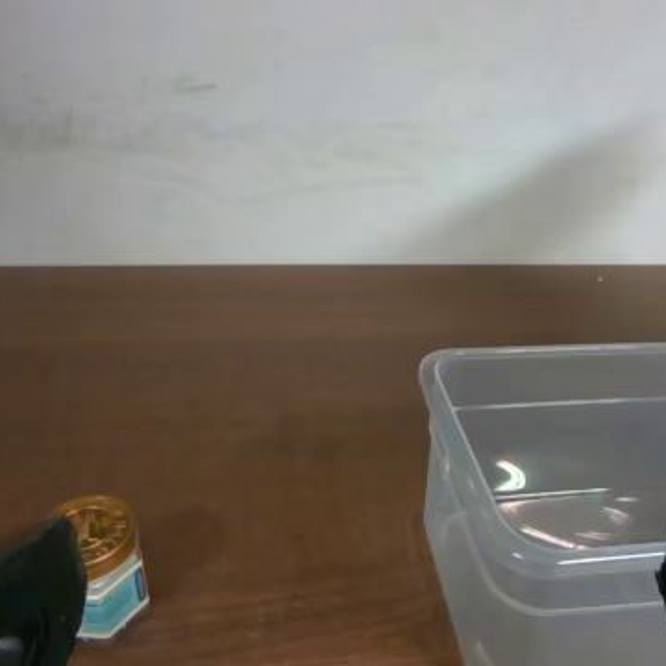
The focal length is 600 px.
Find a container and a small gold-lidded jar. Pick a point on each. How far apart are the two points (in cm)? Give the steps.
Container: at (596, 437), depth ~ 33.2 cm
Small gold-lidded jar: at (100, 515), depth ~ 24.9 cm
Difference across the image ~ 23.7 cm
Depth difference = 33.2 - 24.9 = 8.3 cm
Distance = sqrt(difference across the image**2 + depth difference**2) = sqrt(23.7**2 + 8.3**2) = 25.1 cm
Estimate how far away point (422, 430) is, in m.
0.404
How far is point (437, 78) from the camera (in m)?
0.566
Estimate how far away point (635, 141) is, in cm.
63.3
